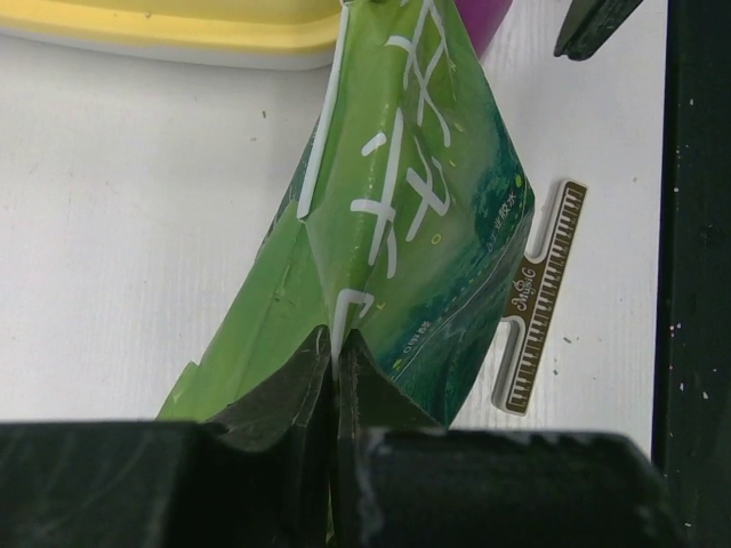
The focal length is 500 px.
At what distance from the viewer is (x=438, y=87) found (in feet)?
0.52

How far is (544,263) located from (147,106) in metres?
0.28

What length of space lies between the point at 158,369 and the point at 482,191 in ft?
0.79

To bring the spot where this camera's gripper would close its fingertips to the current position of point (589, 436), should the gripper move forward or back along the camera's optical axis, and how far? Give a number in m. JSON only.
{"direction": "back", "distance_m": 0.116}

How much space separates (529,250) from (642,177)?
0.283 feet

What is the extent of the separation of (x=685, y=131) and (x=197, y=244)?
321 mm

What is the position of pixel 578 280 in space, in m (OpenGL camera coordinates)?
(0.134, -0.004, -0.313)

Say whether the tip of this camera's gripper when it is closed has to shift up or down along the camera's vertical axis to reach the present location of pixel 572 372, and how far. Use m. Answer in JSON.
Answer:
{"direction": "down", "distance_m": 0.043}

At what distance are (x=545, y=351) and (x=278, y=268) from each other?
0.685 feet

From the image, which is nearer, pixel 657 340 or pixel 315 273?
pixel 315 273

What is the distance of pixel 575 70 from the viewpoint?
32.2 centimetres

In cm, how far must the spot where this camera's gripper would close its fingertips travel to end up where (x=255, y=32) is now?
17.2

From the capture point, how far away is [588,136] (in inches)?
12.55

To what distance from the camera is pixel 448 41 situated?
0.16m

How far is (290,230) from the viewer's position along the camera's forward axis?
0.540ft

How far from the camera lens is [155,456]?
0.03m

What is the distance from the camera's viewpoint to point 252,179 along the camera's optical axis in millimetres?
321

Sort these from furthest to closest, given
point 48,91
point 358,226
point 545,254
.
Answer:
point 48,91 > point 545,254 > point 358,226

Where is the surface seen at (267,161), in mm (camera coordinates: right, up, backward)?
(-64, 73, -321)

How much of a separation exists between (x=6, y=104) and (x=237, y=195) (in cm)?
17.0

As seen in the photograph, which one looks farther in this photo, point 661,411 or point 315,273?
point 661,411

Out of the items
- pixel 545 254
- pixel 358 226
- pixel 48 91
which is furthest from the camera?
pixel 48 91

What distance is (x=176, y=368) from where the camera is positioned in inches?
12.36

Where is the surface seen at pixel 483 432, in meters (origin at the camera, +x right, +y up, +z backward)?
(0.008, -0.011, -0.034)

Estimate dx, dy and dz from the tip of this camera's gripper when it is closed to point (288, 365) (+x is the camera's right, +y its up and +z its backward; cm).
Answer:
(-0.9, -0.2, 4.2)

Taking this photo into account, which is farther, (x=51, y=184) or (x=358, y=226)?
(x=51, y=184)

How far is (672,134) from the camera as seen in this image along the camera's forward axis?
31.8cm
